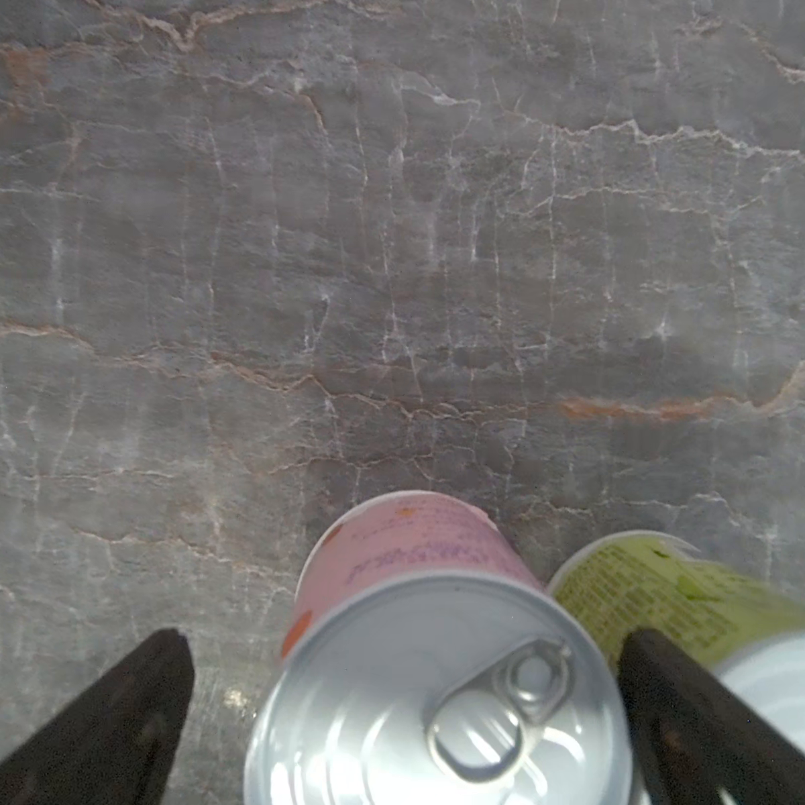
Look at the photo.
### Side offset from my fingertips to the pink-label tin at column 410, row 550 (centimeters)?
0.3 cm right

### Along the gripper's own up/down axis, how far is the pink-label tin at column 410, row 550 from the gripper's pointing line (centimeters)?
1.8 cm up

### How far forward along the tool axis does the pink-label tin at column 410, row 550 sit relative to the gripper's fingertips (centimeters)?
0.9 cm

